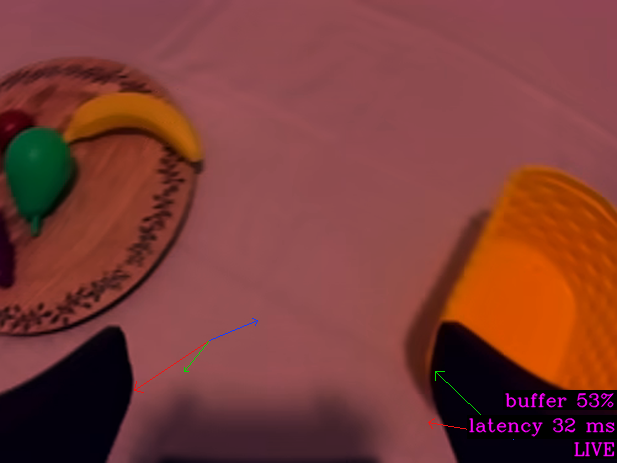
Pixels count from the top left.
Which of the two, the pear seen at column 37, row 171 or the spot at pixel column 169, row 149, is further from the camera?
the spot at pixel column 169, row 149
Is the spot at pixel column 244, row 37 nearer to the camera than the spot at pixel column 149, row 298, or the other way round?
the spot at pixel column 149, row 298
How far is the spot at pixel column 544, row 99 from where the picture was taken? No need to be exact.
527 mm
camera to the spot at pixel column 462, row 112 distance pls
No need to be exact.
499 mm
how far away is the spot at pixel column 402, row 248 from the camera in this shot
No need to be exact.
417 mm
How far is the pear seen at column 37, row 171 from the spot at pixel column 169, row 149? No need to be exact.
121 mm
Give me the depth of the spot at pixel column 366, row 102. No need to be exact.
485 mm
